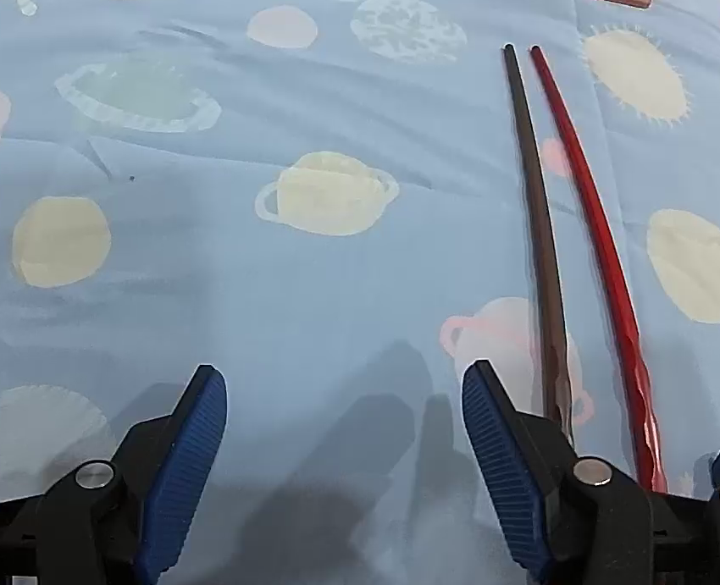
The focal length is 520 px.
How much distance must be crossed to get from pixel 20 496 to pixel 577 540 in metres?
0.134

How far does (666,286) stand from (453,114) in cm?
10.4

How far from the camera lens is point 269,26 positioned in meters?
0.197

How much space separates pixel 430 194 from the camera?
17.1cm

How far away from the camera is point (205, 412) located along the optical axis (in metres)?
0.108

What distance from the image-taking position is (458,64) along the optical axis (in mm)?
201

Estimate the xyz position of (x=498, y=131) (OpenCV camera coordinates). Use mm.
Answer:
(53, -60, 187)

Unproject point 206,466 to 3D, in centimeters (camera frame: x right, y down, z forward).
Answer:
(-3.2, 3.8, 10.4)

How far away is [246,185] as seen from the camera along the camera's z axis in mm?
163

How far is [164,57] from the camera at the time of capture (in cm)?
18.2

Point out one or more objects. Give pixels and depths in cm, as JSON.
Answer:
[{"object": "worktop", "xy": [256, 68], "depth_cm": 18.5}]

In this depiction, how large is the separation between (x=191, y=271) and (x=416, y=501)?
0.298 ft

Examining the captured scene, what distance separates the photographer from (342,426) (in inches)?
5.36

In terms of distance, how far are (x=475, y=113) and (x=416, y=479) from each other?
0.442 ft

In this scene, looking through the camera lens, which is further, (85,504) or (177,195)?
(177,195)

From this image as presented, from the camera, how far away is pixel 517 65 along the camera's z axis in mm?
206

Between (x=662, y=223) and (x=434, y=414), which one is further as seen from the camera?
(x=662, y=223)

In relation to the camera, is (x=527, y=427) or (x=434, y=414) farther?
(x=434, y=414)
